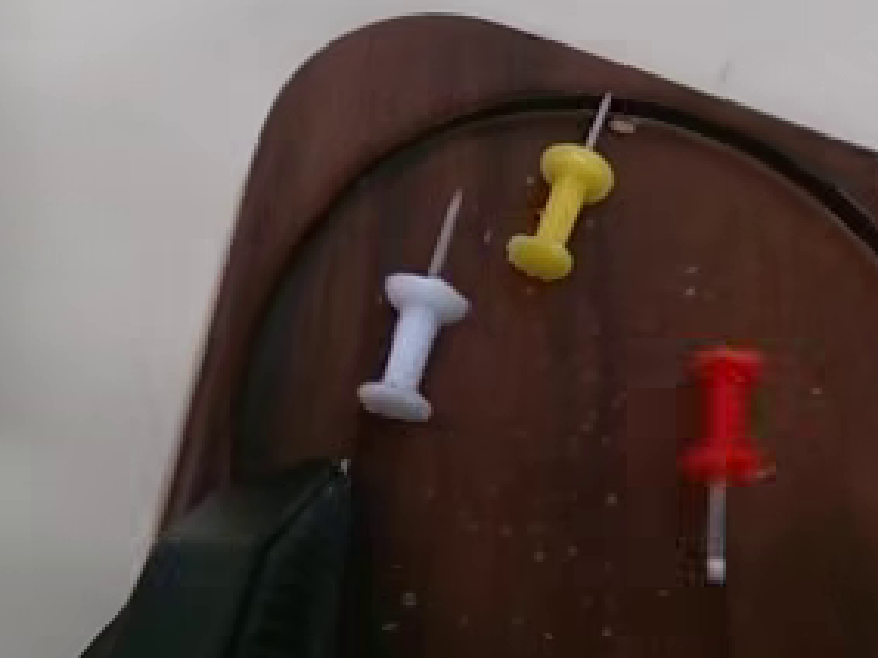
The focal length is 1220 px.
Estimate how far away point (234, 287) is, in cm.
11.8
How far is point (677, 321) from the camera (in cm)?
13.2
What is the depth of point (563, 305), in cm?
12.7
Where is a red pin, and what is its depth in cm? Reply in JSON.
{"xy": [724, 457], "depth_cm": 12.7}
